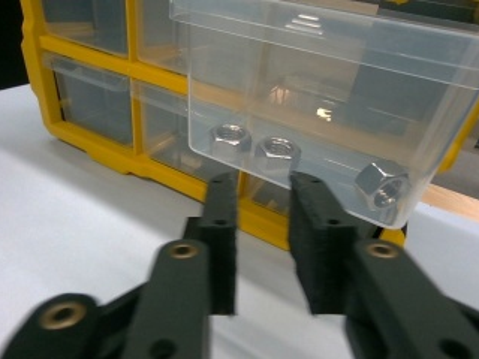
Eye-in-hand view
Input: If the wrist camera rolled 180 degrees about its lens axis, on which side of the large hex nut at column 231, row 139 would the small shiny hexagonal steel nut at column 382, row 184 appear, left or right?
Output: left
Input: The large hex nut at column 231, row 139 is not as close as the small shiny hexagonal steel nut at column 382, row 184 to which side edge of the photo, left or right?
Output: right
